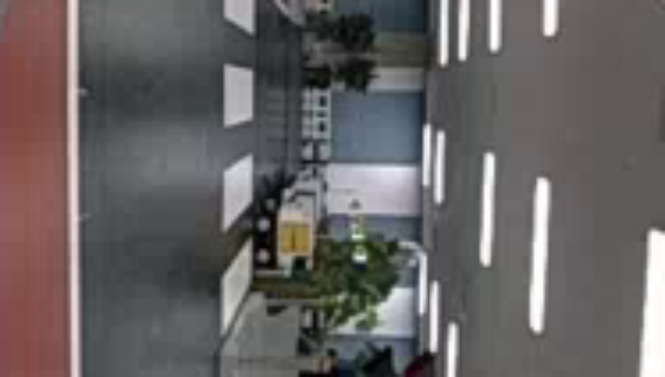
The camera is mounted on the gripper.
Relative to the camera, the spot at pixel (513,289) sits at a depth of 24.6 feet.
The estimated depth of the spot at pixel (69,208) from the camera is 10.1 feet.
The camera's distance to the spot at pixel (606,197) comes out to 16.4 feet.
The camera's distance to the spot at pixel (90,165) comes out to 10.8 feet.
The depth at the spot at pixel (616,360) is 15.7 feet.
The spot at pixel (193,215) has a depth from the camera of 18.0 feet.
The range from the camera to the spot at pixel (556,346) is 19.9 feet.
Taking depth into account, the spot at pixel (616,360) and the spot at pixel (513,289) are 8.9 feet apart.
